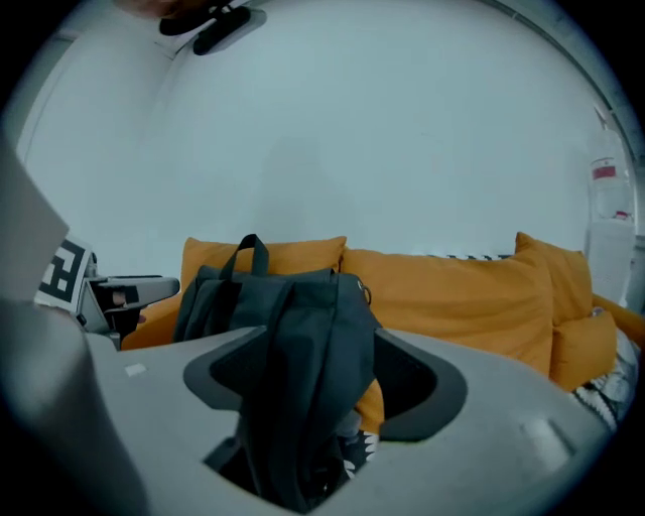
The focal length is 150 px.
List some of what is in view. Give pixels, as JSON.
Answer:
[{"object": "bag", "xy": [293, 364]}]

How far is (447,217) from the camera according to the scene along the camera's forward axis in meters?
0.366

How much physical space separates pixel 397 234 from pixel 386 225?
0.042 metres

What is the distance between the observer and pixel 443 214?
0.367 metres

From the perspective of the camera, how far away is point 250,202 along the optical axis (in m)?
0.494

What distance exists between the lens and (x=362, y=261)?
273 millimetres

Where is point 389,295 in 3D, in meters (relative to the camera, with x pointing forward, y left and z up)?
(0.221, -0.105, -0.063)

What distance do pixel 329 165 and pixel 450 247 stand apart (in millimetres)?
443

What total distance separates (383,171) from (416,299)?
0.358 metres

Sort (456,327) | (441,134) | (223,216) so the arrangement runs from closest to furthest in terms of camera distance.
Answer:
1. (456,327)
2. (441,134)
3. (223,216)

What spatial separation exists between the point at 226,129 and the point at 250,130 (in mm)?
143

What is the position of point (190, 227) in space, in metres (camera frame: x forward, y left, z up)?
(0.580, 0.616, 0.134)

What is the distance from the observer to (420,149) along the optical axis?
13.62 inches

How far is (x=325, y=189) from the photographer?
43.2 centimetres

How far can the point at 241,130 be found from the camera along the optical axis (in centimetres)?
45.1

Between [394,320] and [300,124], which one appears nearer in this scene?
[394,320]

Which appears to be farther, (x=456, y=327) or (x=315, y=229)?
(x=315, y=229)

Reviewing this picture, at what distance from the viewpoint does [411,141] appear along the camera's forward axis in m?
0.347
